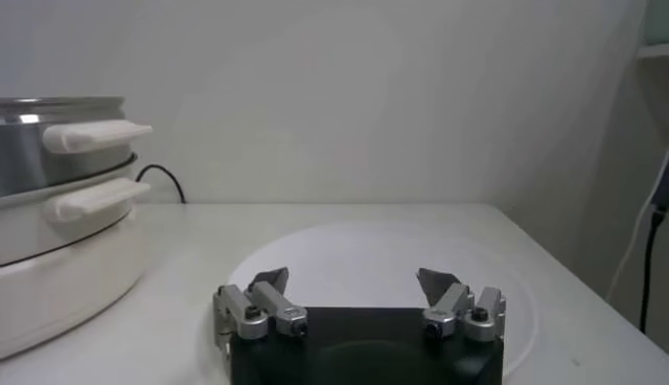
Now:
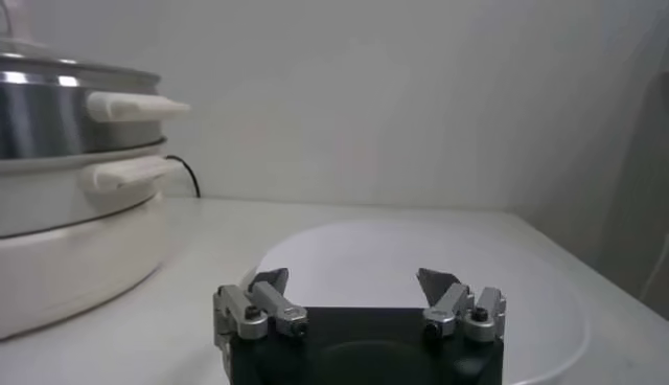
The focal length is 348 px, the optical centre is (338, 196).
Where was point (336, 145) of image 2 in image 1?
[314, 147]
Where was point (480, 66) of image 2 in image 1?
[453, 61]
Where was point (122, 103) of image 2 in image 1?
[77, 136]
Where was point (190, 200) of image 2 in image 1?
[174, 206]
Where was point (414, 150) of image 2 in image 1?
[392, 147]
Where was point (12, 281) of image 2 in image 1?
out of view
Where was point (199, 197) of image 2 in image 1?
[183, 202]
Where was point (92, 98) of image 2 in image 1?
[47, 134]
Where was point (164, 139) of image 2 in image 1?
[135, 157]
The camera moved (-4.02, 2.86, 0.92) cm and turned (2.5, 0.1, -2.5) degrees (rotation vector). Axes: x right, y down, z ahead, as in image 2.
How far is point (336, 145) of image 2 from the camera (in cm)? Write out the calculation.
Match in image 1: (314, 147)
Lens distortion: small
Corrected for the turn = (314, 147) rotated by (-2.5, -0.1, 2.5) degrees = (315, 161)
Disparity in x = 315 − 336 = -21 px
Pixels from centre = 315 − 338 = -23 px
Depth = (focal length × move right − pixels from centre × move ahead) / disparity = (348 × (-4.02) − (-23) × 0.92) / (-21) = (-1398.96 − (-21.16)) / (-21) = -1377.8 / (-21) = 65.6 cm
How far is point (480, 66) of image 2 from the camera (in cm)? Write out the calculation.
Match in image 1: (453, 61)
Lens distortion: small
Corrected for the turn = (453, 61) rotated by (-2.5, -0.1, 2.5) degrees = (456, 83)
Disparity in x = 456 − 480 = -24 px
Pixels from centre = 456 − 338 = 118 px
Depth = (focal length × move right − pixels from centre × move ahead) / disparity = (348 × (-4.02) − 118 × 0.92) / (-24) = (-1398.96 − 108.56) / (-24) = -1507.52 / (-24) = 62.8 cm
